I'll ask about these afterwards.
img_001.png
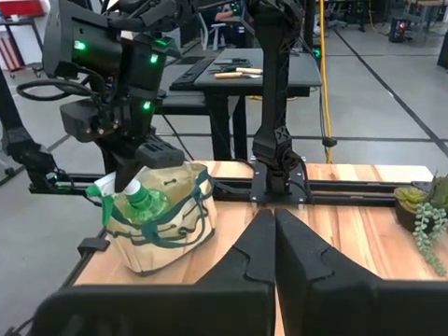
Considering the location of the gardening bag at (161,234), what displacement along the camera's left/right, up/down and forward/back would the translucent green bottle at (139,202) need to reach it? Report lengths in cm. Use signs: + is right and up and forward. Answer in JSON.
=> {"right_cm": 3.5, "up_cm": -5.2, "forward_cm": 0.1}
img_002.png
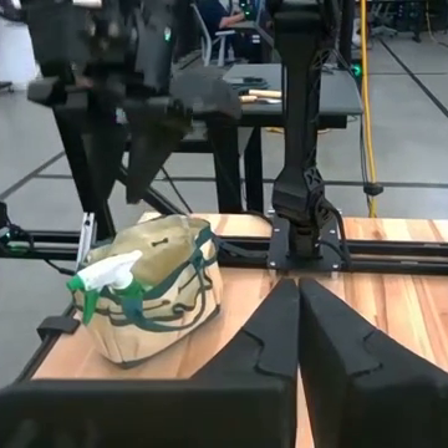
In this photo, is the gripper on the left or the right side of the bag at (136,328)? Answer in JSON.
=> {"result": "right"}
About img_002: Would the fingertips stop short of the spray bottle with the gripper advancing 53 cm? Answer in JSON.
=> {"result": false}
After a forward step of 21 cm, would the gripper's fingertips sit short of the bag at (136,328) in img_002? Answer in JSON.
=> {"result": true}
